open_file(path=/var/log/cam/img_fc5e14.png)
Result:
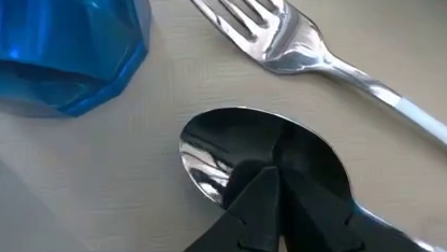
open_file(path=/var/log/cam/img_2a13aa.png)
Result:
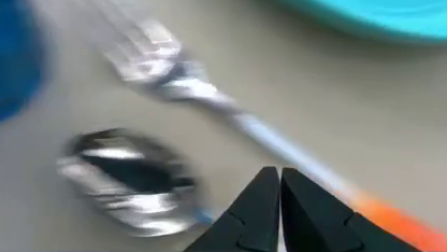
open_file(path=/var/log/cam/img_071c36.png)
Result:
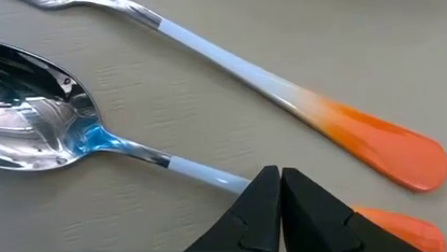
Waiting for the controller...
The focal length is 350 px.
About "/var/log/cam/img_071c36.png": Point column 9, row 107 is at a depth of 103 mm.
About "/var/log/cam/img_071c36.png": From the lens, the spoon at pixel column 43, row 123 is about 103 mm away.
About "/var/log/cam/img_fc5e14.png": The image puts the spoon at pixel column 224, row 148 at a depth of 111 mm.
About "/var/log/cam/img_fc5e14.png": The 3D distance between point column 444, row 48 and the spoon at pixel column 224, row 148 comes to 86 mm.
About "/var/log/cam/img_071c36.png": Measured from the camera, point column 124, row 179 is 107 mm away.
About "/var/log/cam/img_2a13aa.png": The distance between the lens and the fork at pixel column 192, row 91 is 151 mm.
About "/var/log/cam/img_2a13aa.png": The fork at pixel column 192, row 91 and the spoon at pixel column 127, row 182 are 46 mm apart.
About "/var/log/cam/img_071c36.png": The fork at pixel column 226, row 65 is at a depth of 117 mm.
